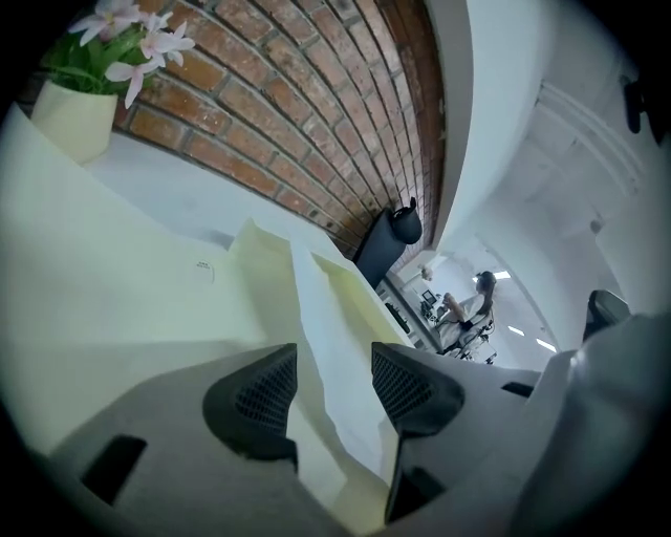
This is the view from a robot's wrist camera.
What is the Euclidean distance between the point at 199,187 and the point at 438,155 (mm)? Just the number.
982
Distance from the point at 231,302 to the point at 345,266 (mm)? Just the number.
186
What's the distance to the point at 231,302 from the camera position (mm)? Just the number.
130
Can you tell if the point at 299,147 is more than 600 mm away from the camera? (yes/no)
no
Depth estimate for the point at 199,187, please. Report lengths in mm. Just the number.
205
What is the depth value of the point at 345,266 (mm)? Just the number.
272
